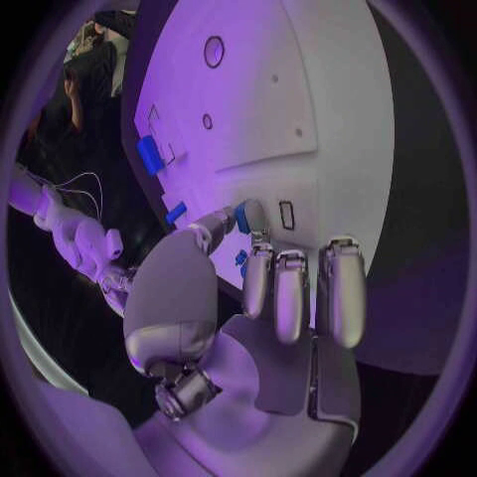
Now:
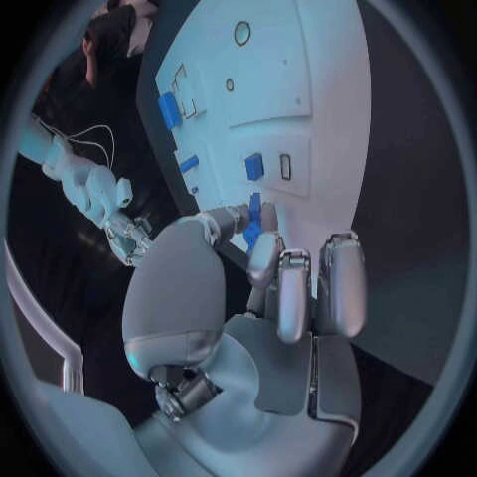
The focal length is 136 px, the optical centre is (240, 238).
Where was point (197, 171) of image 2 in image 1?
[186, 219]
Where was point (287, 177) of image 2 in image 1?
[290, 227]
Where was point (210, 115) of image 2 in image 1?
[191, 158]
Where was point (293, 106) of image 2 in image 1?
[293, 140]
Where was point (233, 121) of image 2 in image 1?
[217, 165]
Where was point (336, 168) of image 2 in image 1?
[351, 211]
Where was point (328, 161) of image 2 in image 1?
[341, 204]
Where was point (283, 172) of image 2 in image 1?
[285, 221]
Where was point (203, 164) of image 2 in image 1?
[191, 212]
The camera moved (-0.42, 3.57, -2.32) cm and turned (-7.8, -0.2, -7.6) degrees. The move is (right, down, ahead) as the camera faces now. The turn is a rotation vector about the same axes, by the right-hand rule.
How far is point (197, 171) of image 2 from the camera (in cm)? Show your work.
Same point in image 1: (186, 219)
Lens distortion: too large to triangulate
Depth by eye ≈ 27.7 cm
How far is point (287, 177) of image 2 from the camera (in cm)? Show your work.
Same point in image 1: (290, 227)
Lens distortion: too large to triangulate
Depth by eye ≈ 13.8 cm
